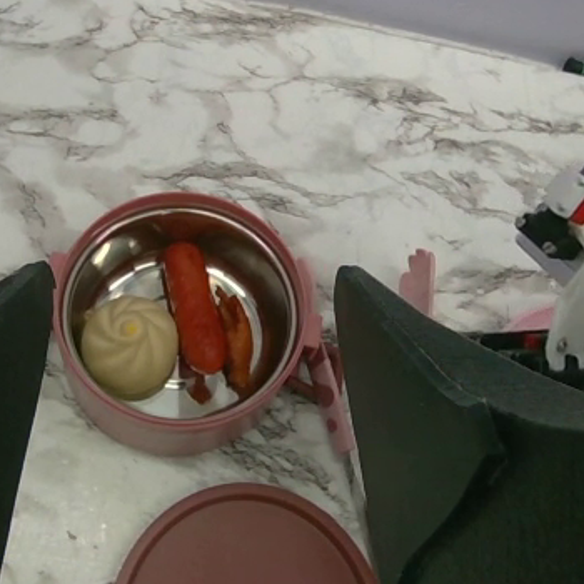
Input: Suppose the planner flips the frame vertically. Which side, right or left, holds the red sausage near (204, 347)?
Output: left
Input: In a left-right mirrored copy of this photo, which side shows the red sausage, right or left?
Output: right
